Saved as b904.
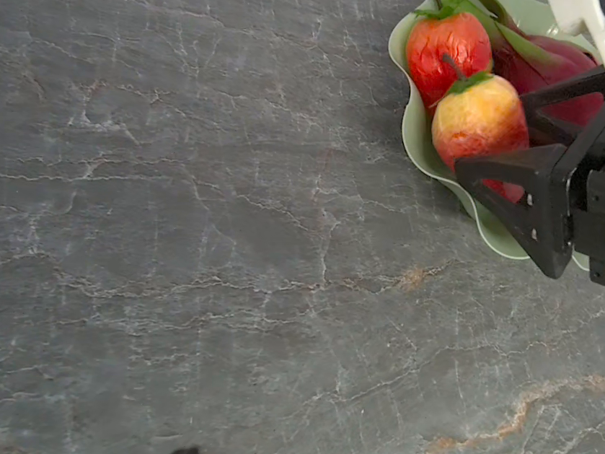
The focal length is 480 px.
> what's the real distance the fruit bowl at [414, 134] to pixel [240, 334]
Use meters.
0.149
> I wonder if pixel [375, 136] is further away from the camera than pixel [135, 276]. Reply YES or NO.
YES
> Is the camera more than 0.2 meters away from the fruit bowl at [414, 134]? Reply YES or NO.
YES
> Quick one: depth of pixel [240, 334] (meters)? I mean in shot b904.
0.297
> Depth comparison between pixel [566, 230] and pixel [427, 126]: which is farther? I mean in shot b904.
pixel [427, 126]
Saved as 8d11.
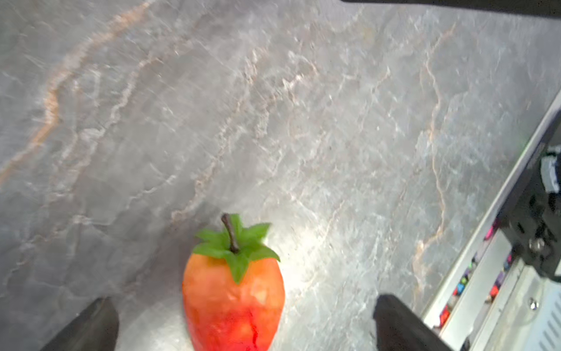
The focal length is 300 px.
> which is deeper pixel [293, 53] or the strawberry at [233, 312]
pixel [293, 53]
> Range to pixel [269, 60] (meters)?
0.228
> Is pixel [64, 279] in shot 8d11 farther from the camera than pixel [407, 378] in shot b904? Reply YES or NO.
NO
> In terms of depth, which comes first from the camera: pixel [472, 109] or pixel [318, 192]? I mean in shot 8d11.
pixel [318, 192]
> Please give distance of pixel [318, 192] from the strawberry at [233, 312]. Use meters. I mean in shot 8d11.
0.112
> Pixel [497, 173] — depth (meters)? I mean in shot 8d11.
0.326
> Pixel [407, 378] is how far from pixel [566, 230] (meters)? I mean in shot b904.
0.143
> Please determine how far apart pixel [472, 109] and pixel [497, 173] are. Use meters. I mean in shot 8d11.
0.063
